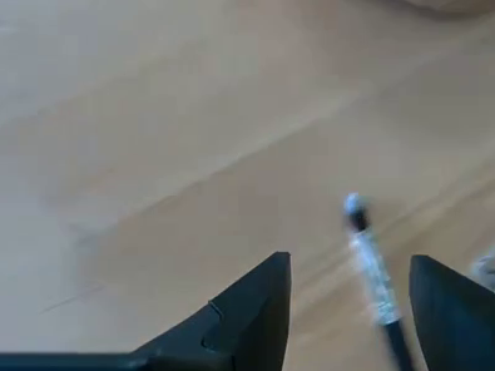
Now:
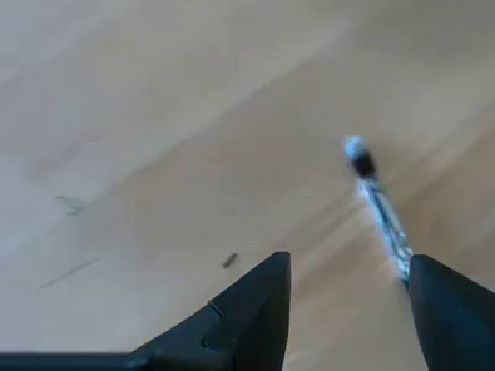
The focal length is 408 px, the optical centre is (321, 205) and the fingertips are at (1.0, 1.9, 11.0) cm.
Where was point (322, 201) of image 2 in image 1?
[318, 248]
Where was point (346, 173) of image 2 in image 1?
[341, 225]
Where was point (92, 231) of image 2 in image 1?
[96, 260]
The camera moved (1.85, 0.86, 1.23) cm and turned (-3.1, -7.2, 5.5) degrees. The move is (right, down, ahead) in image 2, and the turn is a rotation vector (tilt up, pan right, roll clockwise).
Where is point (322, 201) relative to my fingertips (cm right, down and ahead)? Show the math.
Same point in image 1: (318, 248)
Lens distortion: small
With the camera's turn undone = (318, 248) rotated by (3.1, 7.2, -5.5) degrees = (372, 224)
Parallax in x = 372 - 322 = 50 px
Pixels from centre = 372 - 321 = 51 px
Depth = (focal length * move right - pixels from centre * move ahead) / parallax = (408 * 1.85 - 51 * 1.23) / 50 = (754.8 - 62.73) / 50 = 692.07 / 50 = 13.8 cm
Right of the camera = (x - centre x) * depth / focal length = (322 - 321) * 13.8 / 408 = 0.0 cm
Down from the camera = (y - centre y) * depth / focal length = (201 - 205) * 13.8 / 408 = -0.1 cm
From the fingertips = (right, down, depth) - fingertips = (0.0, -0.1, 13.8) - (1.0, 1.9, 11.0) = (-1.0, -2.0, 2.8) cm
Would the fingertips close on that exact spot? no
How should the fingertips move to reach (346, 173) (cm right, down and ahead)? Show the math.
Same point in image 1: (341, 225)
Lens distortion: small
With the camera's turn undone = (341, 225) rotated by (3.1, 7.2, -5.5) degrees = (394, 199)
Parallax in x = 394 - 346 = 48 px
Pixels from centre = 394 - 321 = 73 px
Depth = (focal length * move right - pixels from centre * move ahead) / parallax = (408 * 1.85 - 73 * 1.23) / 48 = (754.8 - 89.79) / 48 = 665.01 / 48 = 13.9 cm
Right of the camera = (x - centre x) * depth / focal length = (346 - 321) * 13.9 / 408 = 0.9 cm
Down from the camera = (y - centre y) * depth / focal length = (173 - 205) * 13.9 / 408 = -1.1 cm
From the fingertips = (right, down, depth) - fingertips = (0.9, -1.1, 13.9) - (1.0, 1.9, 11.0) = (-0.1, -3.0, 2.9) cm
Would the fingertips close on that exact spot? no
